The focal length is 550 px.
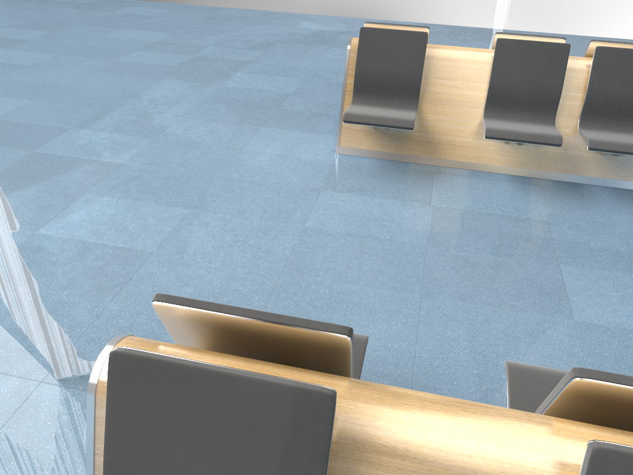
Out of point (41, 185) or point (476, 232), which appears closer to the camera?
point (476, 232)

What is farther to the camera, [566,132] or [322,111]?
[322,111]

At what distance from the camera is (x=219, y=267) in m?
2.94

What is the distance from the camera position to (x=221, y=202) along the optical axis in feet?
11.6

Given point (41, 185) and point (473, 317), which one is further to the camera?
point (41, 185)

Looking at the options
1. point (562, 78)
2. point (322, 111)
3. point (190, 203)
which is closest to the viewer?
point (190, 203)

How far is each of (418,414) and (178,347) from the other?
0.59m

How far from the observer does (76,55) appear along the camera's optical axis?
637cm

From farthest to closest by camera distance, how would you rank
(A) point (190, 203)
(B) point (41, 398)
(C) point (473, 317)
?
1. (A) point (190, 203)
2. (C) point (473, 317)
3. (B) point (41, 398)

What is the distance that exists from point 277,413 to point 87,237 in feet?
7.91

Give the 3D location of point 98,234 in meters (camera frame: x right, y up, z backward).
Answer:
(-1.26, 0.02, -3.17)

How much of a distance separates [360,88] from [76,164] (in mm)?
2145

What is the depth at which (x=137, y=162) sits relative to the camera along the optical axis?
400 cm

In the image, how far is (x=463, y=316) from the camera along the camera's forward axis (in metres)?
2.67

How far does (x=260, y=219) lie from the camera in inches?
133

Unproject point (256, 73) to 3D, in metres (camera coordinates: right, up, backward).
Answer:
(-0.65, 1.79, -6.00)

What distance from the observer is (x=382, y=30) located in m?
3.96

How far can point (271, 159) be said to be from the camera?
13.6 ft

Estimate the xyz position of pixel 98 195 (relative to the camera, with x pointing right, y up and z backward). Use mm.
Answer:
(-1420, 276, -3573)

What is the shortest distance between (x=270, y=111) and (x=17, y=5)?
248 inches

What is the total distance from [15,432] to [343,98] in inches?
121

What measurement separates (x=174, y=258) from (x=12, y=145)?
6.94ft

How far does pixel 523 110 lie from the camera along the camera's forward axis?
3.90 metres
